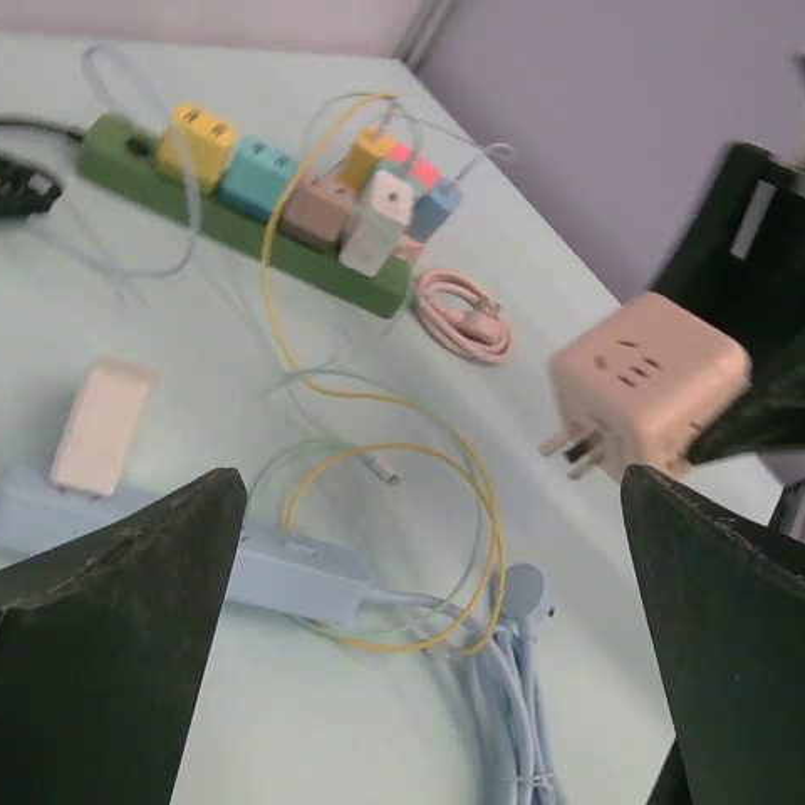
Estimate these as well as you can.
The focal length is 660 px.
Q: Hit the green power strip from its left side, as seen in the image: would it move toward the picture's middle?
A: Yes
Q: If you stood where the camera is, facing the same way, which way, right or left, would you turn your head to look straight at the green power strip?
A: Left
